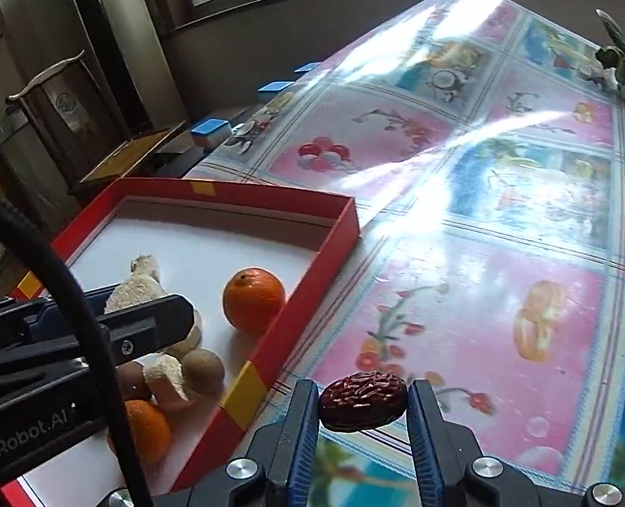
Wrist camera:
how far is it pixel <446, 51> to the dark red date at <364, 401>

418 millimetres

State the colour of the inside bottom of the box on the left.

The inside bottom of the box is white.

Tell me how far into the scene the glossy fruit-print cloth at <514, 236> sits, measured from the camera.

229 millimetres

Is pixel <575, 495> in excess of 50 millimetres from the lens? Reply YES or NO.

YES

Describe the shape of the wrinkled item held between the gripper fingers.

It is a rounded oval.

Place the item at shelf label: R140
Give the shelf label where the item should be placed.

R140

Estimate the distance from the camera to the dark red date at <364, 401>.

115 millimetres

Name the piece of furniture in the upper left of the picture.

A wooden chair

